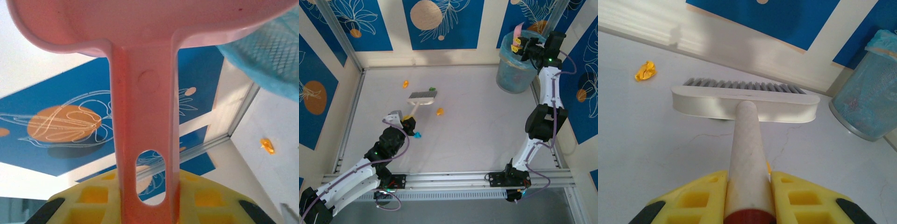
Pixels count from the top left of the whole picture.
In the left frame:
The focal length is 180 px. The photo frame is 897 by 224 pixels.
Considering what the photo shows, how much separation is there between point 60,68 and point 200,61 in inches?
11.42

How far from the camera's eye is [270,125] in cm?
58.6

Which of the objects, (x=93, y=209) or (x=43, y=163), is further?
(x=43, y=163)

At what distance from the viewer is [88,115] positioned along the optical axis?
43.4cm

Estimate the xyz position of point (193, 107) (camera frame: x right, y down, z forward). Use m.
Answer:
(0.144, -0.014, 0.596)

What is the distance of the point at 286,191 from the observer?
653 millimetres

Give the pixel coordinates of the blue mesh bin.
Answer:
(271, 51)

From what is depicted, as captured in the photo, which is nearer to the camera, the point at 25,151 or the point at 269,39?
the point at 269,39

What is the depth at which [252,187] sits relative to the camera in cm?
88.9

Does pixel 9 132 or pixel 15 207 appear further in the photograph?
pixel 15 207

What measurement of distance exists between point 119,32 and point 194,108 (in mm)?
521

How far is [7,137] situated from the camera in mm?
400

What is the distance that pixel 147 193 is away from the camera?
958mm

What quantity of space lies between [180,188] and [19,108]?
1.223ft

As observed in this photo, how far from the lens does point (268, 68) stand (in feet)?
0.34

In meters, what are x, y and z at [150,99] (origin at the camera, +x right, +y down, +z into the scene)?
(0.001, -0.005, 0.073)

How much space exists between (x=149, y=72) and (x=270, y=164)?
78.9 cm

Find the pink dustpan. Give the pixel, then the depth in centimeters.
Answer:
(145, 116), 7.4 centimeters

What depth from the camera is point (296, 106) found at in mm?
453
